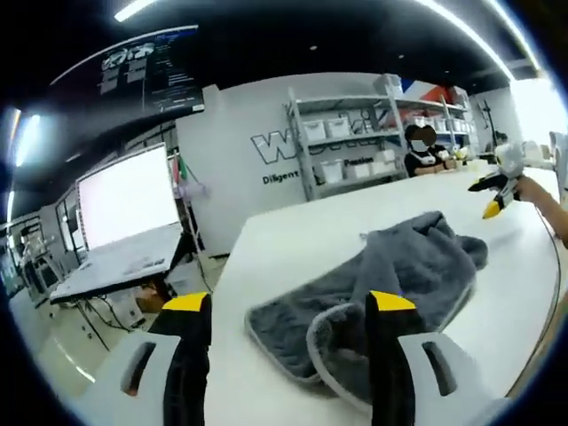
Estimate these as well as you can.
- Can you tell if the point at <258, 290> is closer to the camera than the point at <224, 233>? Yes or no?
- yes
- What's the difference between how far the point at <399, 149> is and how far the point at <267, 344> is from the camera (m)?
- Subtracting the depth of the point at <267, 344> from that of the point at <399, 149> gives 2.68 m.
- Say how far the point at <244, 137> is from the point at <261, 148>. Use m.
- The point at <261, 148> lies at a distance from the point at <244, 137> of about 0.31 m.
- Let me know the depth of the point at <261, 148>. Use m.
- The point at <261, 148> is at a depth of 2.68 m.
- What's the depth of the point at <244, 137> in this frame (m)?
- Along the camera's viewing axis, the point at <244, 137> is 2.61 m out.
